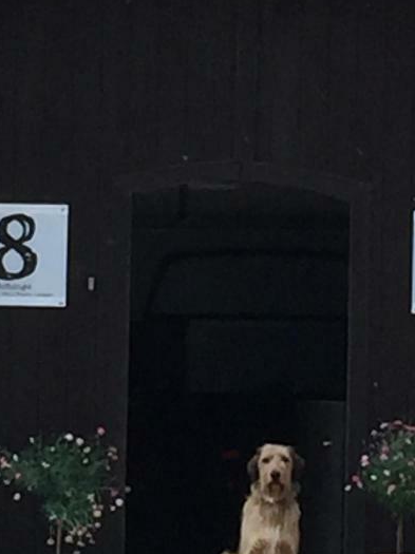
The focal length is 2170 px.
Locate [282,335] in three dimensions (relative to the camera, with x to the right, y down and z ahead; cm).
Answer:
(52, 40, 1507)

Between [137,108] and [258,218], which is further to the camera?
[258,218]

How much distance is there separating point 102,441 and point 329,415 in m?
1.47

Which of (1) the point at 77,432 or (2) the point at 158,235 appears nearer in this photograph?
(1) the point at 77,432

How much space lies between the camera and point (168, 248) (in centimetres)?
1513

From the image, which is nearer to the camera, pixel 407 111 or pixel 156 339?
pixel 407 111

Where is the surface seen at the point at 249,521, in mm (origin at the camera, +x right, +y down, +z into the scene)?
(227, 1317, 11649)

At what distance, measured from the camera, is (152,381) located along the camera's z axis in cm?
1470

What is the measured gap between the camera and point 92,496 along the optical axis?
11895 millimetres

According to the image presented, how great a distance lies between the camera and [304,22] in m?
12.5

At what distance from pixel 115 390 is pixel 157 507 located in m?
2.35

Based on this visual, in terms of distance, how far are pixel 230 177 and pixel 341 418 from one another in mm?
1566

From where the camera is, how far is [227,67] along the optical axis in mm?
12517

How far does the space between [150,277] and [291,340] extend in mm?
1076

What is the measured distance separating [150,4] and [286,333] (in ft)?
10.9

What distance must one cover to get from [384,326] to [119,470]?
5.66ft

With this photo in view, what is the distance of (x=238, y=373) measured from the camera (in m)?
15.0

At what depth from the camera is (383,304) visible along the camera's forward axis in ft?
40.8

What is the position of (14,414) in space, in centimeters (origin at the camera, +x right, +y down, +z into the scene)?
(-111, 79, 1244)

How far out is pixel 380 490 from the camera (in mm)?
11944

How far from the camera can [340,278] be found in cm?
1509
